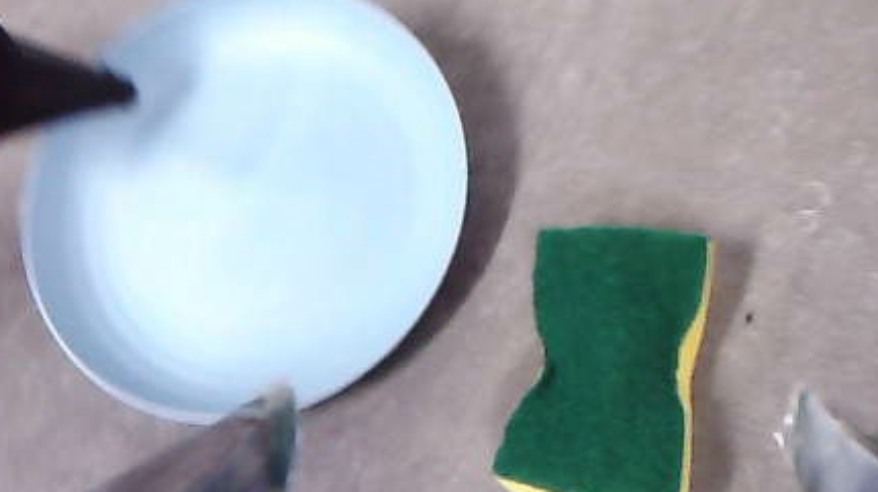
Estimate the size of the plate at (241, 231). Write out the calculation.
Physical span ≈ 20.9 cm
Edges: (115, 393), (382, 11)
Apparent span = √((382 - 115)² + (393 - 11)²) = 466 px
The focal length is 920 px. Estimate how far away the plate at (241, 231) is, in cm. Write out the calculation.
Distance = focal length × physical span / apparent span = 920 × 20.9 / 466 = 41.3 cm
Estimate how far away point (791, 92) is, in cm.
38.4
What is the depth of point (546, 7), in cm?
44.8
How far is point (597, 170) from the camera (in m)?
0.399
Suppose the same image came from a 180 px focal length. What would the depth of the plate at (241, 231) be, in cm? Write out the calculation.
Distance = focal length × physical span / apparent span = 180 × 20.9 / 466 = 8.1 cm
